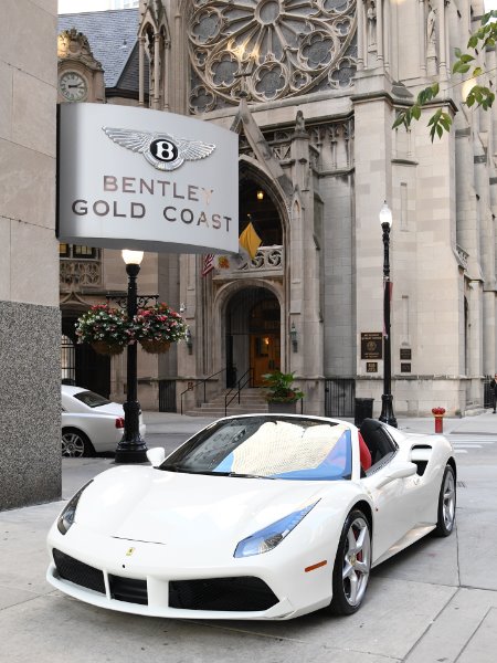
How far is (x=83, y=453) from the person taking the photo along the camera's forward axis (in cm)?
1437

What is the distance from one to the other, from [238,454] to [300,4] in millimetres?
29219

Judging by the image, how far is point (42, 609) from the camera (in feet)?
16.4

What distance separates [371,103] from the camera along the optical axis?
90.0 ft

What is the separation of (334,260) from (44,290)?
20796mm

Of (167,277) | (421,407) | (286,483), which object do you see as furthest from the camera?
(167,277)

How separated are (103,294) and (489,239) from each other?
17868 millimetres

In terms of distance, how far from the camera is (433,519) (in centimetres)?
704

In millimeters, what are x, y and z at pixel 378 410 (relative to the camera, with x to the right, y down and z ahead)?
(4452, 2709, 26391)

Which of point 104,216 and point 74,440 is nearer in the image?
point 104,216

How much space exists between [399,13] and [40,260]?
23.4 m

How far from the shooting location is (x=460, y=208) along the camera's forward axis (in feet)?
104

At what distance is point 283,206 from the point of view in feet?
93.5

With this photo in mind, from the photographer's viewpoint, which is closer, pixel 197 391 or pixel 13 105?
pixel 13 105

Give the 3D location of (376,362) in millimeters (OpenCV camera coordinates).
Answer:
(4430, 1093, 26719)

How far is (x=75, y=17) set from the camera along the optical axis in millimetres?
41844

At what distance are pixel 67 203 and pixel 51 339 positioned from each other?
1762mm

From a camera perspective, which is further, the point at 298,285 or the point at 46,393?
the point at 298,285

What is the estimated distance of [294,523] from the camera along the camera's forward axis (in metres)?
4.66

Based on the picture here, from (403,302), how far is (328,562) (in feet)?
76.7

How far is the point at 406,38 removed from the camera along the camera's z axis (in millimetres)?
28109

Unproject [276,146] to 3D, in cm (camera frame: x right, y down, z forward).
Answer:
(109, -719, 2989)

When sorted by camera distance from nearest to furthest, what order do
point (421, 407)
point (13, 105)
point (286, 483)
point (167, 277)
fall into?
1. point (286, 483)
2. point (13, 105)
3. point (421, 407)
4. point (167, 277)
